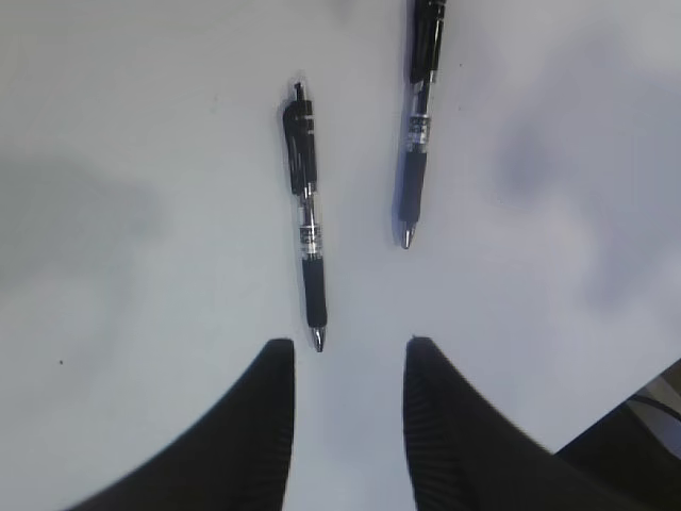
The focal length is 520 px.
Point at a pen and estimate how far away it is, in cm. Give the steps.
Pixel: (299, 122)
Opposite edges: (295, 85), (314, 344)
Apparent size = sqrt((314 - 295)^2 + (344 - 85)^2) = 260 px
Physical size: about 14.2 cm
Depth = focal length * physical size / apparent size = 520 * 14.2 / 260 = 28.4 cm
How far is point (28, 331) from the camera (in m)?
0.284
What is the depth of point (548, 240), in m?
0.309
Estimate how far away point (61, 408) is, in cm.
29.2
